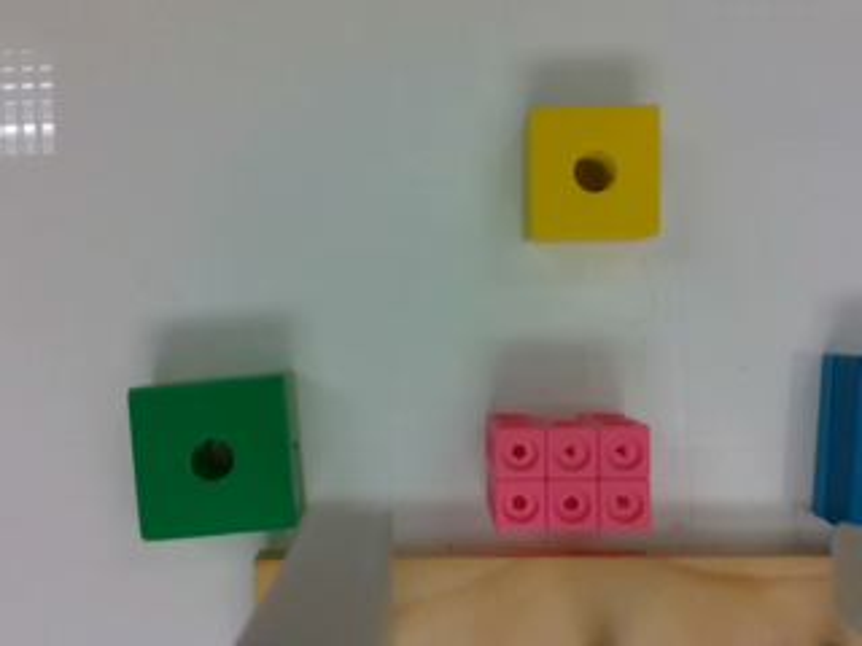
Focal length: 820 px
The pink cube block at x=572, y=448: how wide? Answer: 0.7 inches.
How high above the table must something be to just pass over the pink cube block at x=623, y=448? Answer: 1.5 inches.
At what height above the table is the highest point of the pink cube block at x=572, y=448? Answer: 1.4 inches.
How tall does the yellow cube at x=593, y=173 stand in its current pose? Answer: 1.1 inches.
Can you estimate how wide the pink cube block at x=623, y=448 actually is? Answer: 0.7 inches.
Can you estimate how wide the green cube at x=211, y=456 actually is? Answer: 2.4 inches.
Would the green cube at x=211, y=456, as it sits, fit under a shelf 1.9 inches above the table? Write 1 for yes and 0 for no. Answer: 1
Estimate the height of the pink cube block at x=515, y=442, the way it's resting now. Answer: 1.4 inches.
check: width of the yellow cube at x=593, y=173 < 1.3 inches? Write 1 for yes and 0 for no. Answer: 0
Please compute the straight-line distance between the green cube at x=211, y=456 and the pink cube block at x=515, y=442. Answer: 4.8 inches.
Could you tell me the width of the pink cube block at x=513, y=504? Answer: 0.9 inches.
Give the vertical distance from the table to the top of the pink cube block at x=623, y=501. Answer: 1.5 inches.
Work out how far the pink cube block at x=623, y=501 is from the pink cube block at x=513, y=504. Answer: 1.6 inches.
